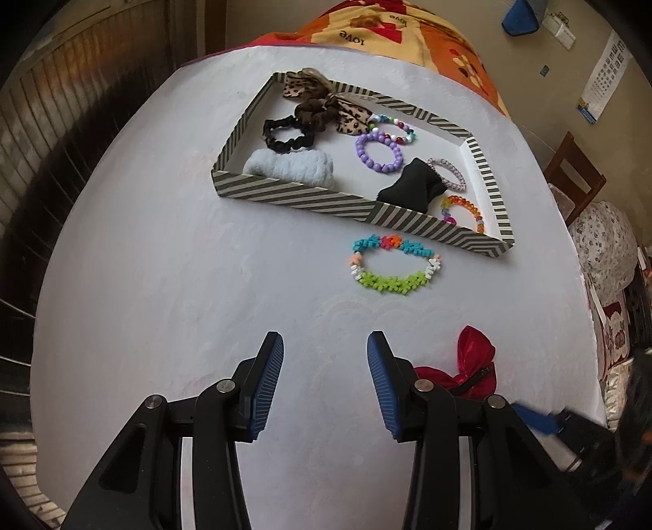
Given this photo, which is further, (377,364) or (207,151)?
(207,151)

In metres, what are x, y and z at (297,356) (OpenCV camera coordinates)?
(-0.021, 0.062, 0.180)

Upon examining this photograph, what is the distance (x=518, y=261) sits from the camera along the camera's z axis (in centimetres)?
27.7

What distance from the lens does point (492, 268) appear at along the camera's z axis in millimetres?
257

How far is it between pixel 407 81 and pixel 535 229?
0.348 m

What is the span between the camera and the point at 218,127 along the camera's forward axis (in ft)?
0.850

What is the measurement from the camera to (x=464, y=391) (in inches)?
6.74

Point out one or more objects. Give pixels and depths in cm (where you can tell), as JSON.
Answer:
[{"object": "black pouch", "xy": [410, 185], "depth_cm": 22.5}, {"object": "wooden chair", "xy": [574, 171]}, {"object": "orange patterned blanket", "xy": [407, 29]}, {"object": "red bow hair clip", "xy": [468, 366], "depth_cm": 19.0}, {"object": "white round table", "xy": [163, 265], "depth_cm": 18.4}, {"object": "striped box", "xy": [293, 195], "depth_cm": 21.0}]

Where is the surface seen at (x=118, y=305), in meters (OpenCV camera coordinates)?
(-0.180, 0.028, 0.161)

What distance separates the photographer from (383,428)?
0.168m

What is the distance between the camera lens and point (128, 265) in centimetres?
17.6

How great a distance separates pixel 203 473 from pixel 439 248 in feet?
0.874

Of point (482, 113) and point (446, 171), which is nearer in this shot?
point (446, 171)

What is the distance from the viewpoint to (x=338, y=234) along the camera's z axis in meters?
0.227

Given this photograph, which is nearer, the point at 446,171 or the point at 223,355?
the point at 223,355

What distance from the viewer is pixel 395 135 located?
0.979 feet

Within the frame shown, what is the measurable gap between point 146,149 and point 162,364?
0.847ft

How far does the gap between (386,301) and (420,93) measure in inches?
15.07
